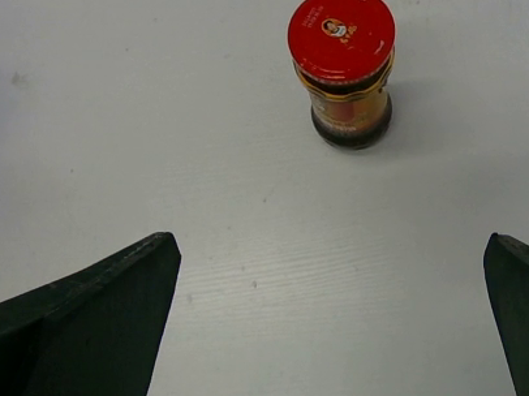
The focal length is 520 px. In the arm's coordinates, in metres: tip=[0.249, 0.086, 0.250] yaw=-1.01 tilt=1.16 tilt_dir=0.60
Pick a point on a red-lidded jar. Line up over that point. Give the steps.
Red-lidded jar: at (342, 30)
Where the gripper would land: (364, 299)
Offset right in the image ≈ -0.004 m
Offset up in the image ≈ 0.149 m
Image right, in the arm's axes = (cos(yaw), sin(yaw)) = (cos(-1.01), sin(-1.01)) = (0.532, -0.847)
Image up, in the arm's axes = (-sin(yaw), cos(yaw)) = (0.847, 0.532)
Move = offset right × image right + offset up × image up = -0.004 × (0.532, -0.847) + 0.149 × (0.847, 0.532) = (0.124, 0.083) m
Target = tip + move = (0.249, 0.086) + (0.124, 0.083) = (0.373, 0.169) m
Distance to move = √(0.124² + 0.083²) = 0.149 m
Lined up to begin with (within 0.02 m)? 0.149 ≥ 0.02, so no
